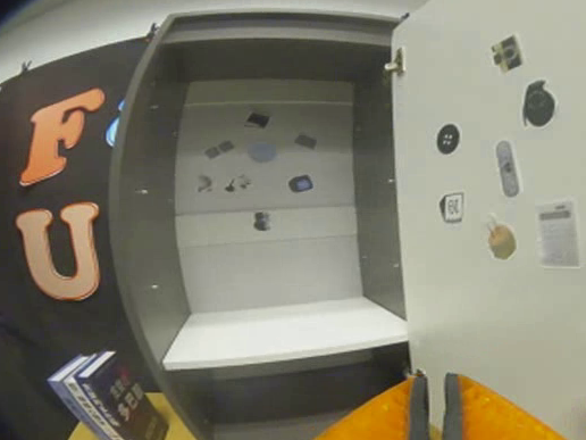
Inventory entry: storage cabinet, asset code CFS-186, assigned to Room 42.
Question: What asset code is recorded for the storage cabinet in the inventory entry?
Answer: CFS-186

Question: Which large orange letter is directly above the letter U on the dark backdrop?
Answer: The letter F

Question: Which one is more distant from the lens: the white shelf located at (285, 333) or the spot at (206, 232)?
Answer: the spot at (206, 232)

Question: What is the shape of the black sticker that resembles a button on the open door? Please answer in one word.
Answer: Round

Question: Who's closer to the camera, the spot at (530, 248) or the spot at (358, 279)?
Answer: the spot at (530, 248)

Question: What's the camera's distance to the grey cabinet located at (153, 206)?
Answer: about 57.8 centimeters

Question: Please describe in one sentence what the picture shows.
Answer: The picture shows an open grey cabinet with an empty white shelf, assorted stickers on its back panel and door, and books at the lower left beside a dark backdrop with large letters.

